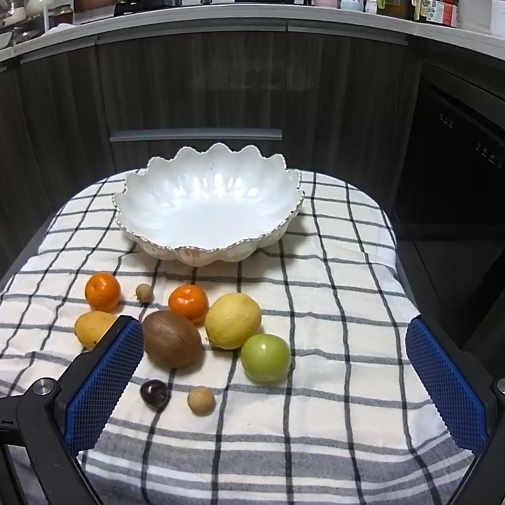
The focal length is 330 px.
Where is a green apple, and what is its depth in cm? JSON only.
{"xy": [265, 357], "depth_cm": 27.7}
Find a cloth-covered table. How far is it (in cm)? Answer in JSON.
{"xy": [322, 387], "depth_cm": 29.0}
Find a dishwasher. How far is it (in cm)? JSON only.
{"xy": [479, 198], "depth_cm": 57.5}
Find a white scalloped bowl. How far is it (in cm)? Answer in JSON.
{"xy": [211, 253], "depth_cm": 37.3}
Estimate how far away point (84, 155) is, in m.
1.020
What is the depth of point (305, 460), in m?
0.227
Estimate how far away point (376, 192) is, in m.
1.099
